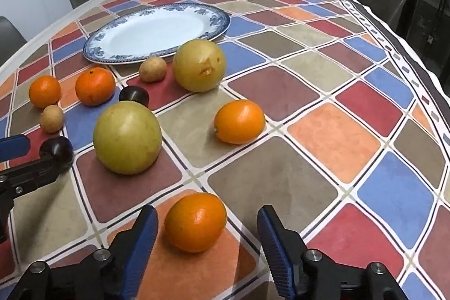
Operator: With one ping from a sonar on the camera, would it pick up the echo off the orange located at column 194, row 222 after the one off the small tan round fruit located at column 52, row 117?
Robot: No
Operator: If a waterline drawn on the image rose steadily from its bottom edge, which of the orange located at column 194, row 222 or the green fruit located at column 127, row 134 would it reach last?
Robot: The green fruit
Operator: A caption banner slides in from one edge of the photo. From which edge, bottom or top, must it come to cover the small tan round fruit located at column 52, row 117 before the orange located at column 194, row 222?
Robot: Top
Operator: Suppose the orange located at column 194, row 222 was accidentally set down in the small tan round fruit located at column 52, row 117's spot. To return it, should it go right or left in this view?
Robot: Right
Operator: If the right half of the photo were blacked out, could you still see the part of the plate located at column 154, row 30?
Robot: Yes
